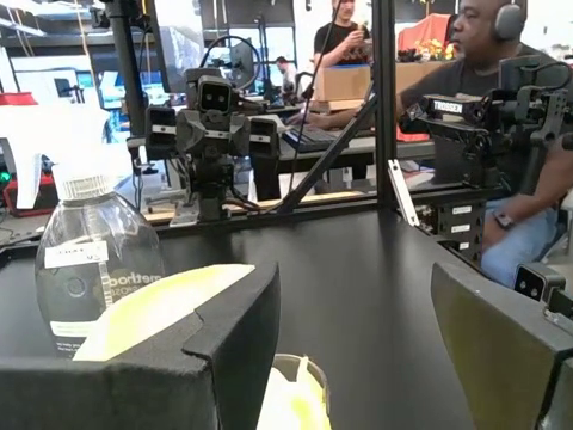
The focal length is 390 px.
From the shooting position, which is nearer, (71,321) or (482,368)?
(482,368)

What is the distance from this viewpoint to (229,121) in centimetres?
61.1

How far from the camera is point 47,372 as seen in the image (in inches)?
1.47

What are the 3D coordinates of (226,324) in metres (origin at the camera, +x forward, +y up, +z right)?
(0.070, -0.019, -0.011)

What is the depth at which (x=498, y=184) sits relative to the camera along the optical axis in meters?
0.830

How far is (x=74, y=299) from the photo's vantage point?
26.0 centimetres

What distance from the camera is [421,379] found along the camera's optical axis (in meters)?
0.331

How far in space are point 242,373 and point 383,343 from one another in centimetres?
34.6

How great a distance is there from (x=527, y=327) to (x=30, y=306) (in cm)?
62.7

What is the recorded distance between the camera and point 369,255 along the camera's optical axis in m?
0.588

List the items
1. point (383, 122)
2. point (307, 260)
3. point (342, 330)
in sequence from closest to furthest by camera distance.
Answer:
point (342, 330) < point (307, 260) < point (383, 122)

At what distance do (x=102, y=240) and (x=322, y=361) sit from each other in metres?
0.229

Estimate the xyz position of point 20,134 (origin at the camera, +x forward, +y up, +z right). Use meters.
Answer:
(0.232, 0.046, -0.149)

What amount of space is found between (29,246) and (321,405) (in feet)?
2.376

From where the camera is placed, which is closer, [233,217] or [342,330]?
[342,330]

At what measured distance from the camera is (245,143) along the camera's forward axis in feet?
1.931

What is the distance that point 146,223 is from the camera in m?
0.300
